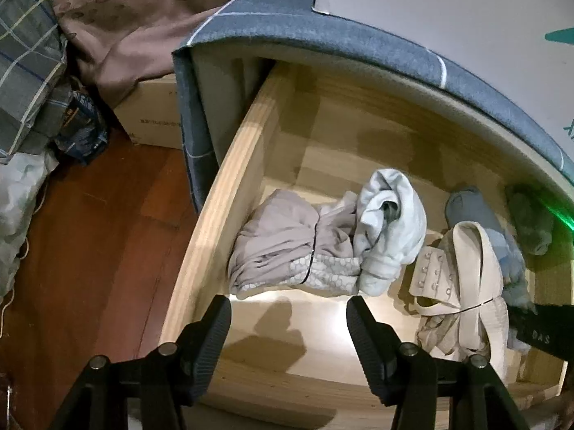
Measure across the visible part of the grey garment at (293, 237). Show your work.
Actual size ≈ 6.9 cm
Edge pixels: (293, 192), (293, 285)
Size in the image = 285 − 192 = 93 px
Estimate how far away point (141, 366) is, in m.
0.061
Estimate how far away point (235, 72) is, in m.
0.143
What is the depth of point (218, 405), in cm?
10.5
